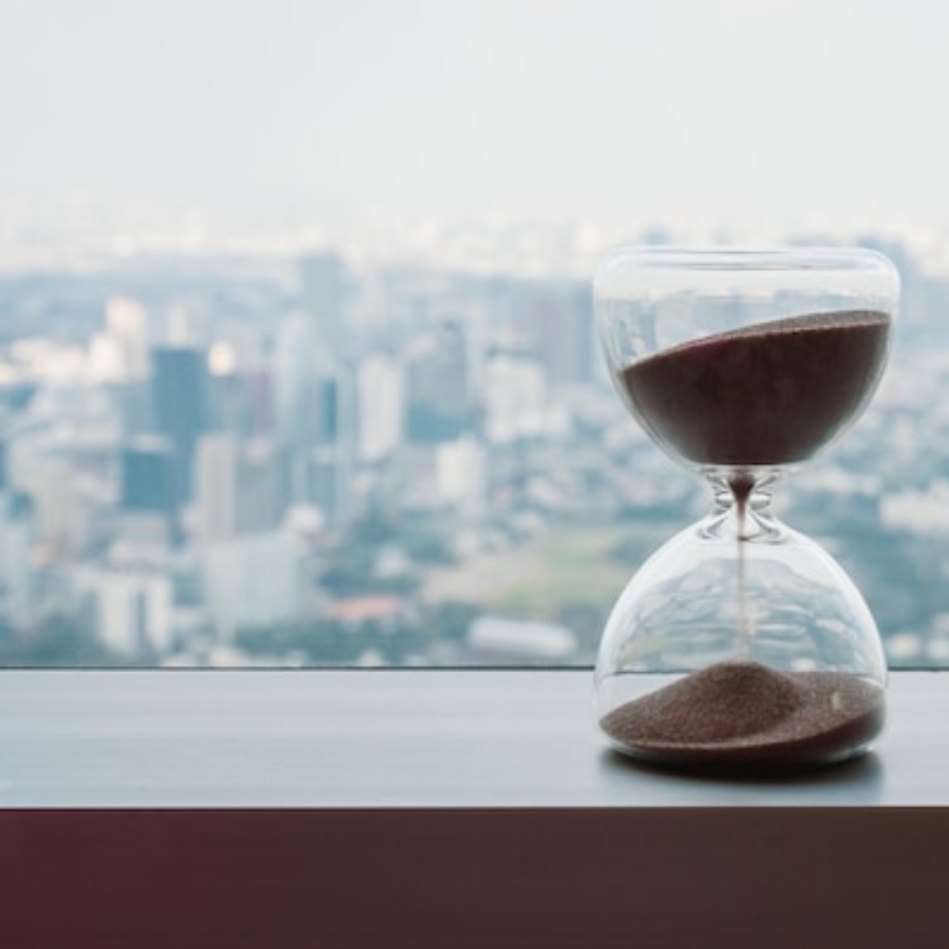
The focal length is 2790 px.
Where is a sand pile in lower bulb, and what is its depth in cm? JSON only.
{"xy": [750, 717], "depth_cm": 75.8}
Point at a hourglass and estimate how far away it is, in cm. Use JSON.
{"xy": [741, 570], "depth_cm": 77.4}
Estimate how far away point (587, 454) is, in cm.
116.1
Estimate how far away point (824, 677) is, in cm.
77.1
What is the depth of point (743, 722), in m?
0.758
